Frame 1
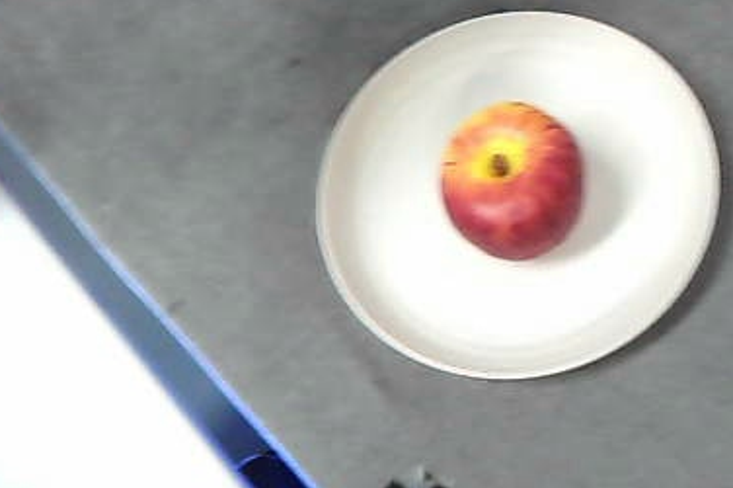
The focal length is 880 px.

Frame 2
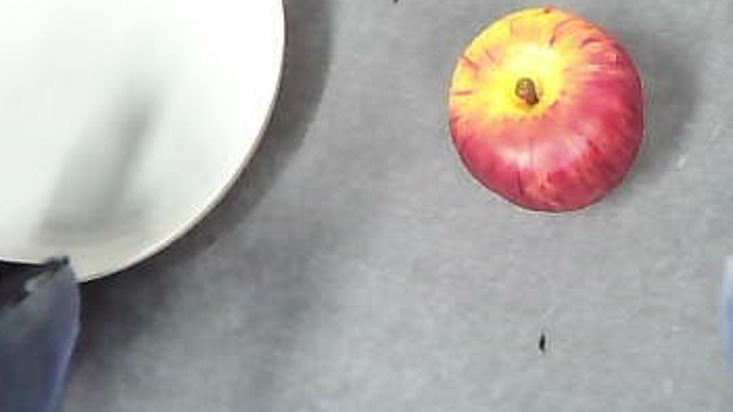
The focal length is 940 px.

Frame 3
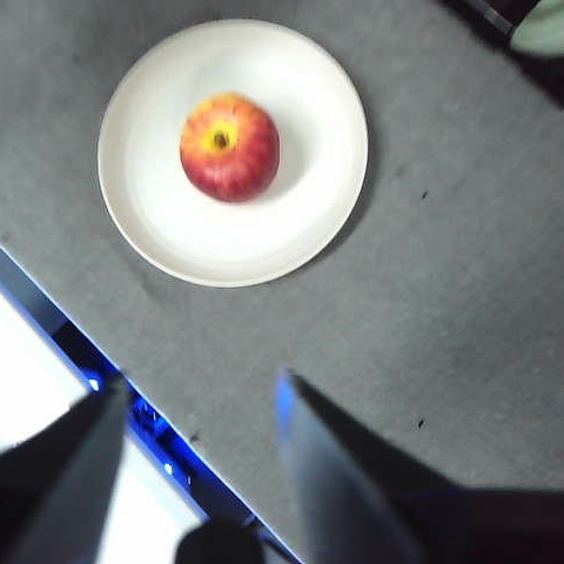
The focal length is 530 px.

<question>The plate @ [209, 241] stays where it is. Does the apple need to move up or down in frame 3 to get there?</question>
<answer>down</answer>
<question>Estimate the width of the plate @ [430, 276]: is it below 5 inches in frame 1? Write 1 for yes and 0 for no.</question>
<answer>0</answer>
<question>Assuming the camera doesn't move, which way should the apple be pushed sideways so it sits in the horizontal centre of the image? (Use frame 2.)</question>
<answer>left</answer>
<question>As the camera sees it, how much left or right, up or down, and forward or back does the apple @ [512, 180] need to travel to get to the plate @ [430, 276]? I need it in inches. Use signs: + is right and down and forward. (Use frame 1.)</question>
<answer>-1.5, 1.6, 2.2</answer>
